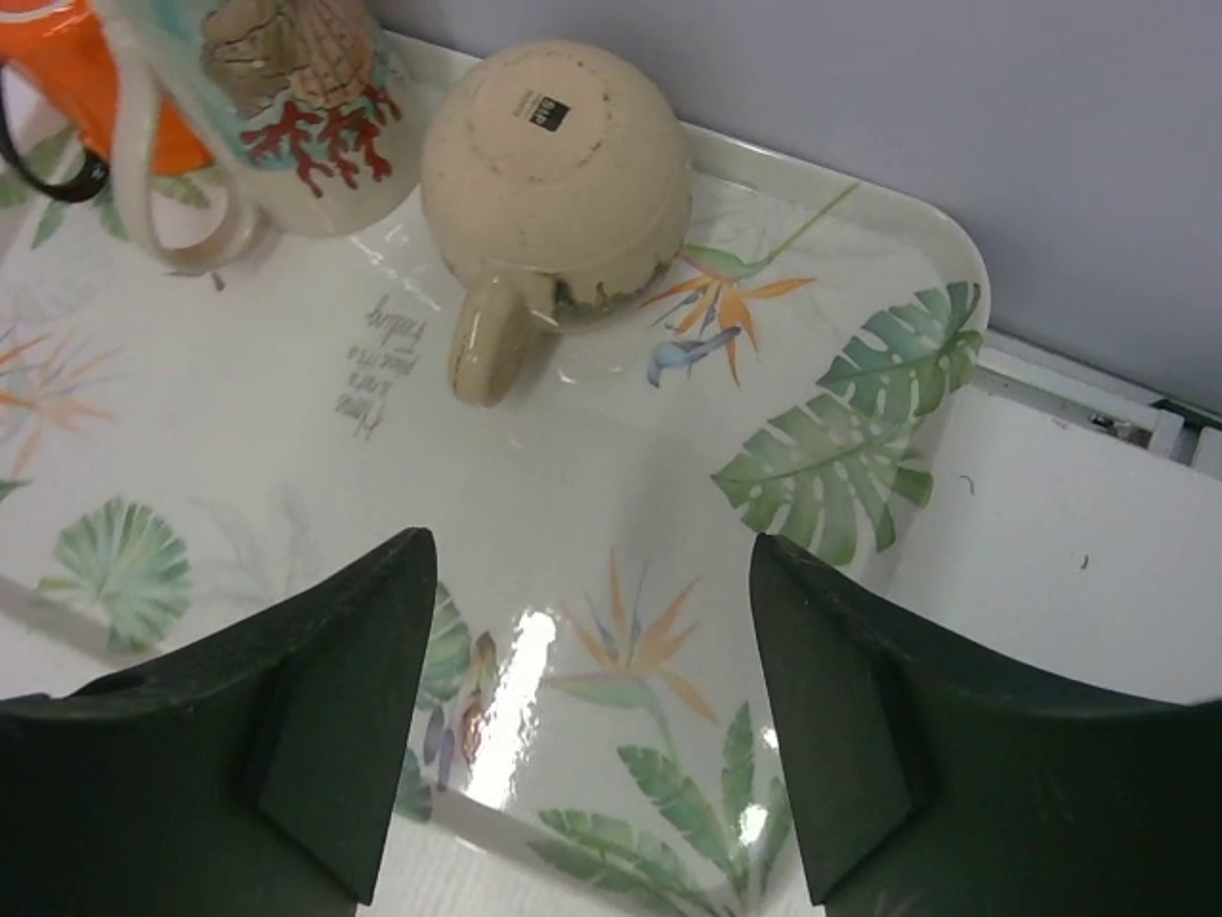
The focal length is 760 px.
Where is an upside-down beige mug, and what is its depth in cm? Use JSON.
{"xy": [554, 182], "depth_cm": 24.1}
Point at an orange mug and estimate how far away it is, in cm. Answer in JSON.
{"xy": [77, 96], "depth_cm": 30.2}
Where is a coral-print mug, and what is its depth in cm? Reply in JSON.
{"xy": [306, 96], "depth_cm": 26.9}
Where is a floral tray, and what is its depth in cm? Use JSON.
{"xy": [898, 230], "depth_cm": 31.6}
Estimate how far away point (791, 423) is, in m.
0.31
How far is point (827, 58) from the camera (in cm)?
27.3
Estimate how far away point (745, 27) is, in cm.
27.6
